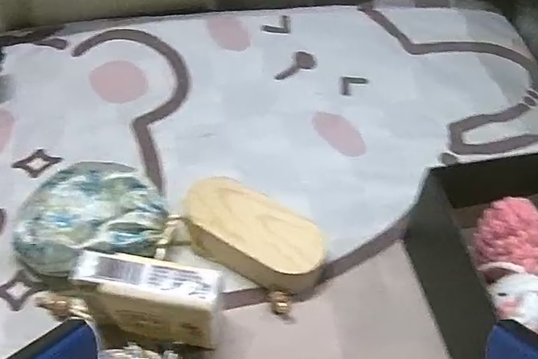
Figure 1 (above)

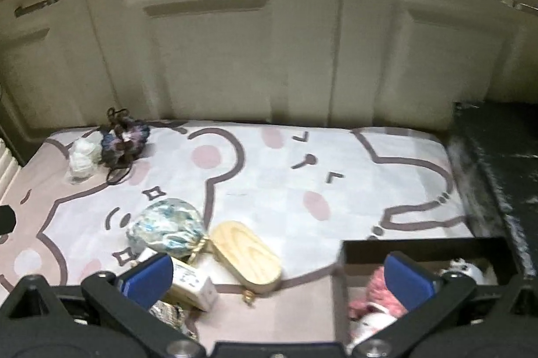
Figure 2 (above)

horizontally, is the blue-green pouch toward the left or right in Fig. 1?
left
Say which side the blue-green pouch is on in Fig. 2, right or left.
left
